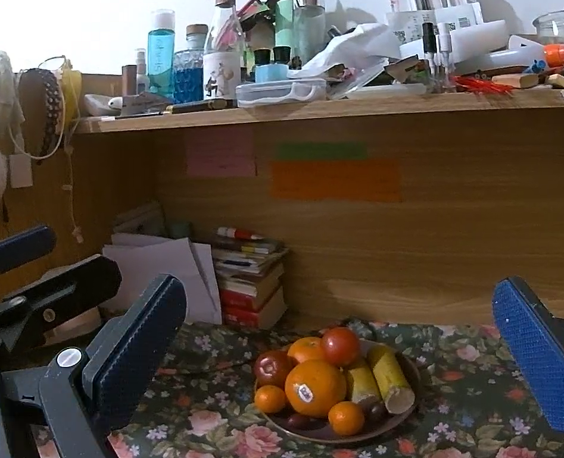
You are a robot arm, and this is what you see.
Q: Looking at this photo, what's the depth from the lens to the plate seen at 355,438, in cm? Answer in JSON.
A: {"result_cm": 32.0}
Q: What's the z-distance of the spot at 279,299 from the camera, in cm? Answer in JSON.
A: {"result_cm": 61.7}
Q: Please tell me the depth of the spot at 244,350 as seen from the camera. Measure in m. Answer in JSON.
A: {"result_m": 0.501}
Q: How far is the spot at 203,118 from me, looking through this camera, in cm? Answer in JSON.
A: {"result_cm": 36.6}
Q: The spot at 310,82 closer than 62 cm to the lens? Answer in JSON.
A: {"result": true}
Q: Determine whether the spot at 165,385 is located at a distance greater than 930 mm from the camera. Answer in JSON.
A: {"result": false}
